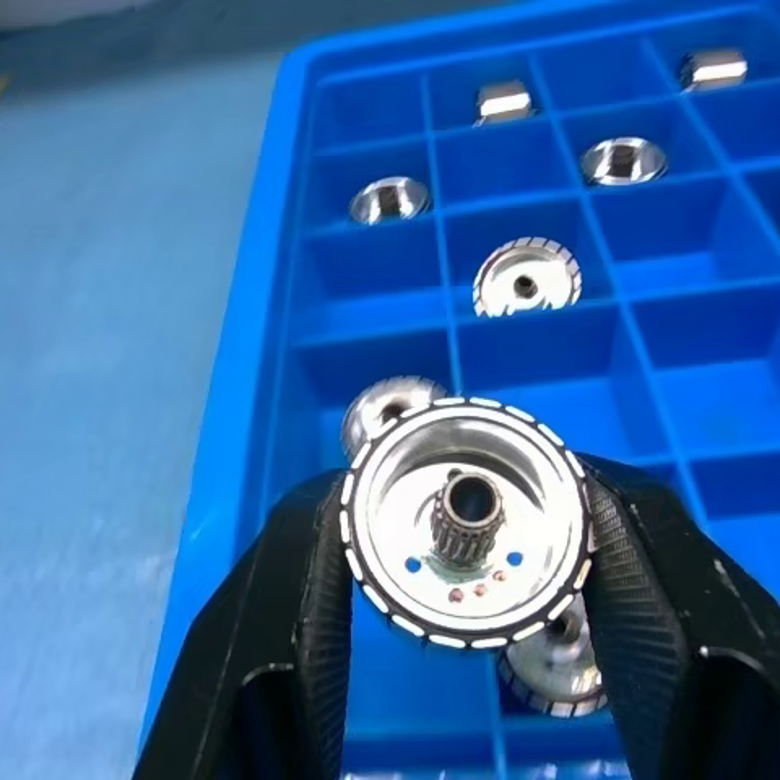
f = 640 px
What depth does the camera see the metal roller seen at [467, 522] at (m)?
Approximately 0.085 metres.
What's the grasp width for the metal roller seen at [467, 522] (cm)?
3.5 centimetres wide.
